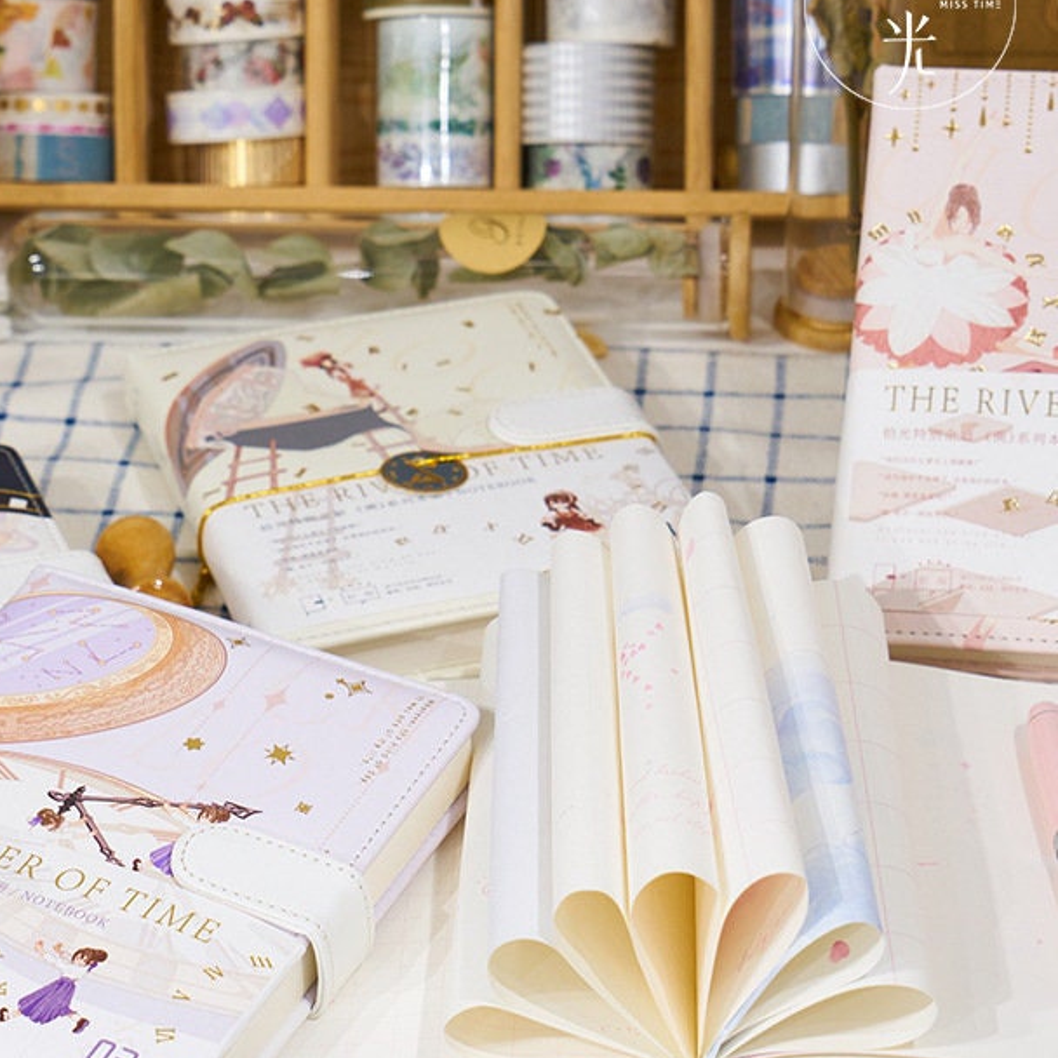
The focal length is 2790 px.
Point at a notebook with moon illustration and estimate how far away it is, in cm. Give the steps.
Position in the image: (395, 468)
Edges: (176, 484), (656, 448)
Size in the image = √((656 − 176)² + (484 − 448)²) = 481 px
True size ≈ 14.7 cm
Depth = focal length × true size / size in the image = 2790 × 14.7 / 481 = 85.3 cm
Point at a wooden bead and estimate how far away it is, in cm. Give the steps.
Position in the image: (138, 554)
Edges: (107, 524), (188, 602)
Size in the image = √((188 − 107)² + (602 − 524)²) = 112 px
True size ≈ 3.4 cm
Depth = focal length × true size / size in the image = 2790 × 3.4 / 112 = 84.7 cm
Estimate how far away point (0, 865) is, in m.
0.672
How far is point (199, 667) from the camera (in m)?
0.735
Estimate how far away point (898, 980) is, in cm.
63.9
